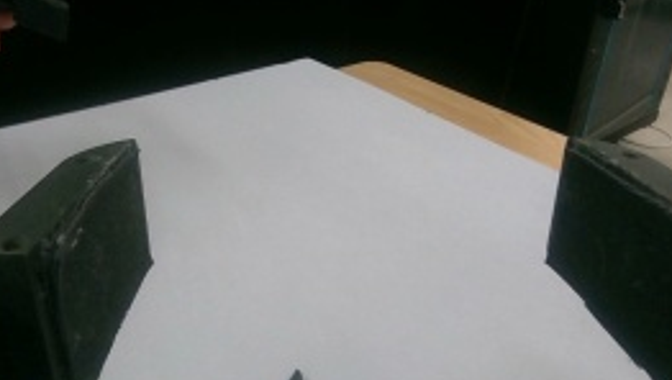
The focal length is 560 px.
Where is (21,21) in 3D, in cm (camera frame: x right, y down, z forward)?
(-20.0, -10.7, 34.4)

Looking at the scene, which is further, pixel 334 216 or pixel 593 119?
pixel 593 119

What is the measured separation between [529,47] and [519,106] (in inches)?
6.17

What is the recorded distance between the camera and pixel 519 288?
327 mm

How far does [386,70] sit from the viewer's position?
691 mm

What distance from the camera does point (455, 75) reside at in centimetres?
151.9

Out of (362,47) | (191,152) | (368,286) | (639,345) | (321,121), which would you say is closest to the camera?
(639,345)

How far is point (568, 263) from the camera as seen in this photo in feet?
0.32

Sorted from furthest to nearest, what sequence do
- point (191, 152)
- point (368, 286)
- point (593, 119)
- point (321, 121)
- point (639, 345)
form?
point (593, 119) > point (321, 121) > point (191, 152) > point (368, 286) > point (639, 345)

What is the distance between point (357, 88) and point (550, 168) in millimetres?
220

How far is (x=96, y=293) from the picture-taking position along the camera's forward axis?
0.08 m

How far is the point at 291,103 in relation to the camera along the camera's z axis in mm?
549

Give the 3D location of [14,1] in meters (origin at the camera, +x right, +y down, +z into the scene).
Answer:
(-0.203, -0.119, 0.340)

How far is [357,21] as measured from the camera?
139.9 centimetres

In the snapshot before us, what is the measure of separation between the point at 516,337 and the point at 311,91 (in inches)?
14.13

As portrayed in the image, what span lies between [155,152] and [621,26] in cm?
145.7

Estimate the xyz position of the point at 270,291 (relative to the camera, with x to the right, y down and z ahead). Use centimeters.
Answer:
(-3.8, 5.8, 32.0)

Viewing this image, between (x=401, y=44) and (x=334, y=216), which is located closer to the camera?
(x=334, y=216)

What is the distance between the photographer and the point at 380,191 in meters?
0.42

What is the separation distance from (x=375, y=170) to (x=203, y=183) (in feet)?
0.44

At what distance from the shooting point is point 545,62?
1.43 meters

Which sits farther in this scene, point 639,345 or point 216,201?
point 216,201

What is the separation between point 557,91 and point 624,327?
4.986 ft
